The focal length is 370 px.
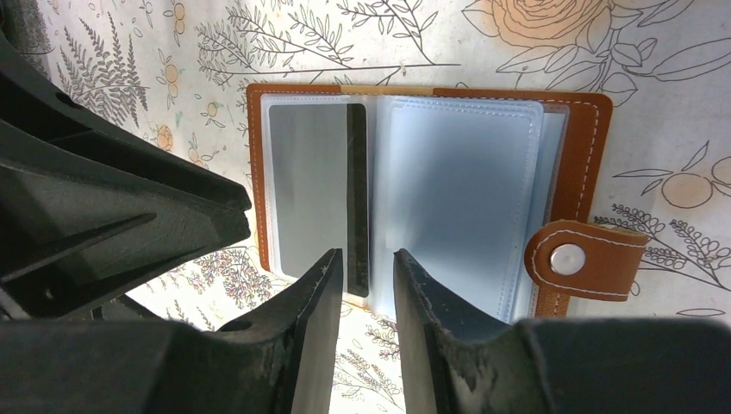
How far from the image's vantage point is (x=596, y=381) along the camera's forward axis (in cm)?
2.9

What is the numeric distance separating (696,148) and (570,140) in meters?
0.033

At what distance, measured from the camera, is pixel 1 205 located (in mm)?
121

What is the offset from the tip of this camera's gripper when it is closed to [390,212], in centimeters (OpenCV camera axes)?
(1.0, -1.8, 0.8)

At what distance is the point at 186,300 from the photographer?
0.284 meters

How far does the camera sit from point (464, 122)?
0.434ft

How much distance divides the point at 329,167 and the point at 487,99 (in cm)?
7.4

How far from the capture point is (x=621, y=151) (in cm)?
11.6

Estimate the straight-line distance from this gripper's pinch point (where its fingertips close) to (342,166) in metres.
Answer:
0.043

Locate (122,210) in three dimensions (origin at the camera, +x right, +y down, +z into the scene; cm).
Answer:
(-8.9, 0.0, 13.3)

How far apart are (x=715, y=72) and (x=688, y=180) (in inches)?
1.18

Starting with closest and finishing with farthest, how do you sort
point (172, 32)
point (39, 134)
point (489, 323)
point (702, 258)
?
point (489, 323)
point (702, 258)
point (39, 134)
point (172, 32)

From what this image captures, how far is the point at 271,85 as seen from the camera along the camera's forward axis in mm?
187

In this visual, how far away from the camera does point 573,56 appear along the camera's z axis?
0.117 meters

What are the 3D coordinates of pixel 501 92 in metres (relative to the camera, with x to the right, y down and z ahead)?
(0.047, -0.042, 0.131)

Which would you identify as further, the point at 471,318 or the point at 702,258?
the point at 702,258

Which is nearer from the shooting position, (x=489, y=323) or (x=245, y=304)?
(x=489, y=323)

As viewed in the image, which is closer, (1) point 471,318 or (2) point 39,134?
(1) point 471,318

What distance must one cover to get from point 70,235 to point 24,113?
0.048 meters

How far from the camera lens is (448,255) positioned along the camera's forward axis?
0.148 m

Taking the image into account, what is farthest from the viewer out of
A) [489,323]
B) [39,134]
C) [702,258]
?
[39,134]

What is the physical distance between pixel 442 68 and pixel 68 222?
0.146m

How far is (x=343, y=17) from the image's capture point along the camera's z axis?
157 millimetres

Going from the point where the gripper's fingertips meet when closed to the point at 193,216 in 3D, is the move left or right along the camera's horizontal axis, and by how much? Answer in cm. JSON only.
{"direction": "left", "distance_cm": 6.7}

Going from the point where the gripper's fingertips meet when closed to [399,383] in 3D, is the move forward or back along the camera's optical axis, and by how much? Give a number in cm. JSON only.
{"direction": "forward", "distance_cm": 3.8}

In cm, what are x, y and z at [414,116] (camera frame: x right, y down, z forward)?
(1.7, -3.6, 14.2)

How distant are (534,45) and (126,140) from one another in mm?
157
